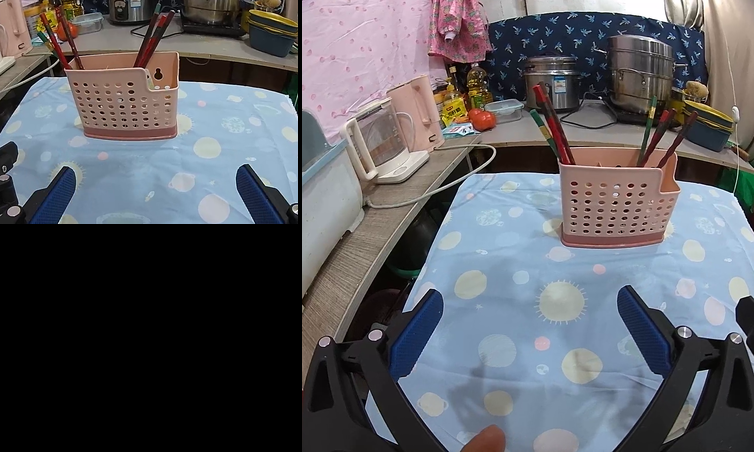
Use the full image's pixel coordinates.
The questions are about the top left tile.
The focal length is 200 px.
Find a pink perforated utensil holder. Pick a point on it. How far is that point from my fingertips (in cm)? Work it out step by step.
Where the fingertips would meet: at (158, 168), depth: about 12.9 cm
Pink perforated utensil holder: at (123, 103), depth: about 32.5 cm
Forward = object depth - fingertip depth = 32.5 - 12.9 = 19.6 cm
Right of the fingertips: about -5.5 cm
Down from the fingertips: about -5.3 cm
Total distance = sqrt(forward^2 + right^2 + down^2) = sqrt(19.6^2 + (-5.5)^2 + (-5.3)^2) = 21.0 cm
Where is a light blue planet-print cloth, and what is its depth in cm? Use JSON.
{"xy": [171, 186], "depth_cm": 29.1}
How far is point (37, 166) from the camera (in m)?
0.318
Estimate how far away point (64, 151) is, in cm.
34.9
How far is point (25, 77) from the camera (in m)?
0.531
